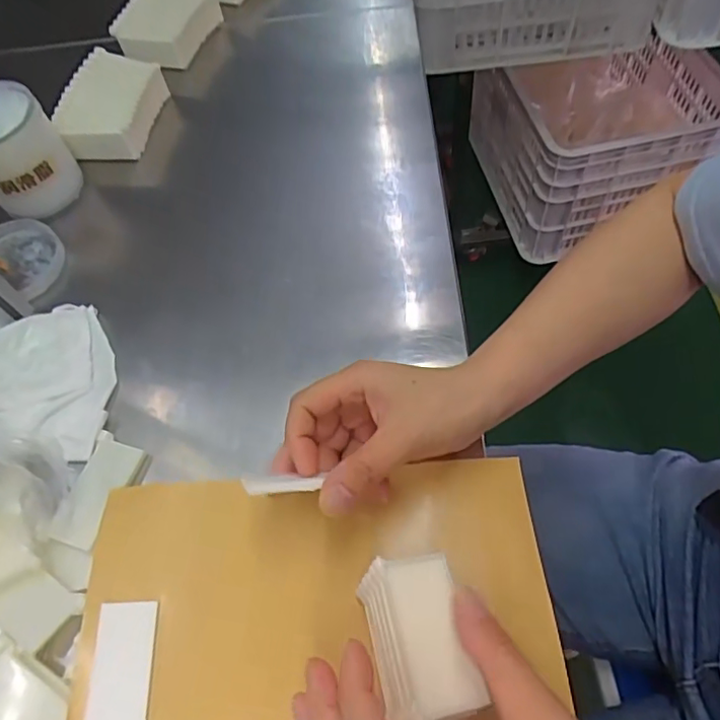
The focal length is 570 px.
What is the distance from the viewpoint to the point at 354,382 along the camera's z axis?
340 mm

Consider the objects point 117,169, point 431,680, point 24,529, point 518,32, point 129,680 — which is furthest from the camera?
point 518,32

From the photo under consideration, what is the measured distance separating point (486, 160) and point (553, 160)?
38.7 centimetres

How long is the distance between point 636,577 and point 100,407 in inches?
18.21

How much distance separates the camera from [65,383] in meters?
0.43

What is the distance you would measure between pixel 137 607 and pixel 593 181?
0.95 metres

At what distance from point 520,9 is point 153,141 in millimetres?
504

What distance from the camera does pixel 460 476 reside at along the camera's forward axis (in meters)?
0.39

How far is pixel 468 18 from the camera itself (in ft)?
2.48

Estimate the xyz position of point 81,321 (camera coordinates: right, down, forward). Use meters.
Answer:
(-0.225, -0.031, 0.458)

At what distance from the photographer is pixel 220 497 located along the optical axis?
38.6 centimetres

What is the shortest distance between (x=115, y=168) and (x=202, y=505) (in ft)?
1.23

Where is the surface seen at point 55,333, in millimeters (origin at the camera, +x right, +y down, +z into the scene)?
(-243, -22, 452)

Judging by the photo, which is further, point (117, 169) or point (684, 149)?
point (684, 149)

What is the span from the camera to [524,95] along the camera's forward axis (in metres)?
1.04

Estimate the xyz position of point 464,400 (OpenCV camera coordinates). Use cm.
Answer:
(6.2, 2.3, 33.8)

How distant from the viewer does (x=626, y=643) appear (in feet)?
1.66

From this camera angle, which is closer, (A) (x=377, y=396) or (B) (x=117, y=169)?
(A) (x=377, y=396)

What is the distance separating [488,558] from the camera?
1.217 feet

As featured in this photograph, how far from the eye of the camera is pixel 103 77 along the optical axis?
1.878ft

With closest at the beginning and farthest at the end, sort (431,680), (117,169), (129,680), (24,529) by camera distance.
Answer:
(431,680) < (129,680) < (24,529) < (117,169)

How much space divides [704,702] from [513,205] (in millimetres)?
921

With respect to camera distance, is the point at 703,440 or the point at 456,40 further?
the point at 703,440
